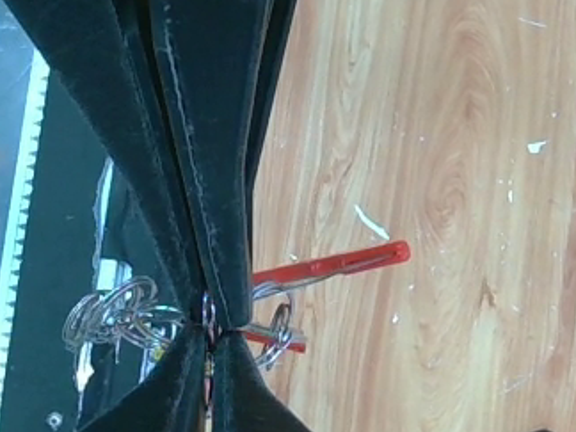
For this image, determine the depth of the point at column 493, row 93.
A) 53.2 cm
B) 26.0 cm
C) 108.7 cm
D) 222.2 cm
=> A) 53.2 cm
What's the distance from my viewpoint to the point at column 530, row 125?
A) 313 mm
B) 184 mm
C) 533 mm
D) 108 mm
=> C) 533 mm
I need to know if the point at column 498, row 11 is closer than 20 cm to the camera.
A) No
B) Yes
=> A) No
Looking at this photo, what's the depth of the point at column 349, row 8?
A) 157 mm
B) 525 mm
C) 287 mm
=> B) 525 mm
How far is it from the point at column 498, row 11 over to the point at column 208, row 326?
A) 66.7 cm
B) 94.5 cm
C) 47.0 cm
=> C) 47.0 cm
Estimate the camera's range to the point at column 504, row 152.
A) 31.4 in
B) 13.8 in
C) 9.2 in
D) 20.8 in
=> D) 20.8 in
